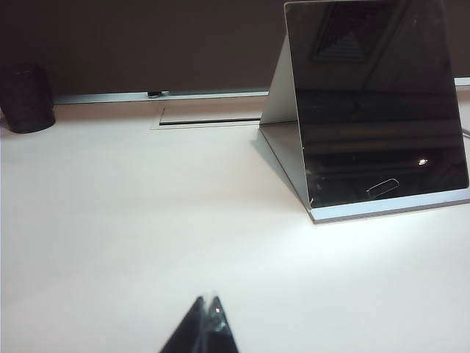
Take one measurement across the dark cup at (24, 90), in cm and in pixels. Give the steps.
Physical span ≈ 10.8 cm
Opposite edges: (21, 64), (30, 133)
Span in the image = √((30 - 21)² + (133 - 64)²) = 70 px
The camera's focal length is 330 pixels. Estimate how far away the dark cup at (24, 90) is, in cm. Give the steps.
Distance = focal length · physical span / span in the image = 330 · 10.8 / 70 = 50.9 cm
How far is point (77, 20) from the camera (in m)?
0.58
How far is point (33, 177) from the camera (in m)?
0.42
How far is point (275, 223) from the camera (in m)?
0.34
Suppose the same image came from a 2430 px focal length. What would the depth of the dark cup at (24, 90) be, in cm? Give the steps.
Distance = focal length · physical span / span in the image = 2430 · 10.8 / 70 = 374.9 cm
